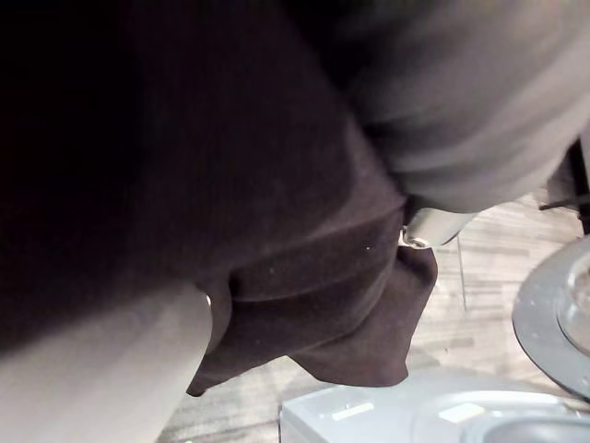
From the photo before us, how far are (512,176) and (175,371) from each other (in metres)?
0.09

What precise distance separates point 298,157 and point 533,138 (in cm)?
4.5

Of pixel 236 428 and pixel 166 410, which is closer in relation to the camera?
pixel 166 410

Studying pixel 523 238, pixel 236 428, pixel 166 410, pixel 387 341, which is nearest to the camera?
pixel 166 410

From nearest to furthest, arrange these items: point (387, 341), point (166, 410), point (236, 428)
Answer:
point (166, 410)
point (387, 341)
point (236, 428)

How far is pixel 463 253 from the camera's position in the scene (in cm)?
93.7

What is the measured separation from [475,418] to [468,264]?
0.61 meters

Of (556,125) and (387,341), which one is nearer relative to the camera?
(556,125)

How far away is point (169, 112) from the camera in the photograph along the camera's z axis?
49mm

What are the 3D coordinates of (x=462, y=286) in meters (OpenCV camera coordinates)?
(0.520, 0.181, 0.900)

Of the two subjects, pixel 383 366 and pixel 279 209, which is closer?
pixel 279 209

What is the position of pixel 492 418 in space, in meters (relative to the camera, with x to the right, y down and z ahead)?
(0.296, 0.292, 0.428)

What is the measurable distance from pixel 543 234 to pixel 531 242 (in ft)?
0.41

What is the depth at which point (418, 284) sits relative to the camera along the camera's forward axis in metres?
0.11

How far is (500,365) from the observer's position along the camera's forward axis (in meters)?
0.91

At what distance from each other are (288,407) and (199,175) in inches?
25.18

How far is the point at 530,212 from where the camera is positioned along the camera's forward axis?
1.19 metres

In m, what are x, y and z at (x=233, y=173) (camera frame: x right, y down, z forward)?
(-0.013, -0.011, 0.054)

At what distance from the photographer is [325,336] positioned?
0.09 meters

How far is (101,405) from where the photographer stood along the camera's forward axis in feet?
0.20

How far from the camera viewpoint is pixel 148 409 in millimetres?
74

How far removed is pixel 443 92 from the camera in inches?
1.79

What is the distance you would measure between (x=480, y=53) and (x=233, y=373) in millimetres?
127
